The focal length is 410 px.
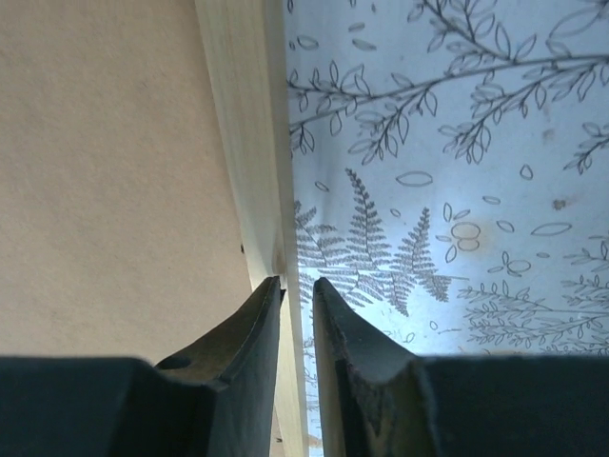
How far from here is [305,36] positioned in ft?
0.34

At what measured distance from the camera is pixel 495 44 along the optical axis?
0.09 metres

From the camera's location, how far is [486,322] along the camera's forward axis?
16.6 centimetres

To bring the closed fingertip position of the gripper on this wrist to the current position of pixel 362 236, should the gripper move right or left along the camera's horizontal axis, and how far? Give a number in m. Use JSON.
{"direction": "right", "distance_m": 0.024}

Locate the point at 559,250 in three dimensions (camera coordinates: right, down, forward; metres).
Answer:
(0.082, 0.007, 0.132)

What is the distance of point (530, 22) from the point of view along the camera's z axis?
8.9 centimetres

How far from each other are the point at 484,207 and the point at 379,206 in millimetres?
32

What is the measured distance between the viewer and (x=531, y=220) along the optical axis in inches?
4.97

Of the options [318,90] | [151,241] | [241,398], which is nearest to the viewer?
[241,398]

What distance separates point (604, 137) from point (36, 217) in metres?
0.20

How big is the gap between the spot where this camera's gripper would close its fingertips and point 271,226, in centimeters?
2.4

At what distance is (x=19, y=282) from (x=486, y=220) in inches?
9.31

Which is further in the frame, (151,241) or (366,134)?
(151,241)

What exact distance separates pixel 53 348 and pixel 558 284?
12.17 inches

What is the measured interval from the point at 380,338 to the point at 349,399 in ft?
0.11

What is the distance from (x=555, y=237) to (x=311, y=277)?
88 mm

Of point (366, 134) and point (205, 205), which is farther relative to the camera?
point (205, 205)

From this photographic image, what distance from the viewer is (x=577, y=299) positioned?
146 mm

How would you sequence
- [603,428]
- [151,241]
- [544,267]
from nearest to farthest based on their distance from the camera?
[603,428] → [544,267] → [151,241]

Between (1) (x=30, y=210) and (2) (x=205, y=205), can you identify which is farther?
(1) (x=30, y=210)

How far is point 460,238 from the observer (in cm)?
13.8

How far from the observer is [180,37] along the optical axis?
104 mm

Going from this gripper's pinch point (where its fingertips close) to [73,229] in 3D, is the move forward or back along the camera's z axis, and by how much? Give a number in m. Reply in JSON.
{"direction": "forward", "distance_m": 0.026}

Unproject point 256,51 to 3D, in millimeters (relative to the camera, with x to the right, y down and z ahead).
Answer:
(-12, -43, 100)

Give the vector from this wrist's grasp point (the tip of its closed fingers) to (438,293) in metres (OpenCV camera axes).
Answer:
(0.055, 0.005, 0.012)

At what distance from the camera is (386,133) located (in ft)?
0.38

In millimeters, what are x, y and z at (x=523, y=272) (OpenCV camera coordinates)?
(76, 15, 143)
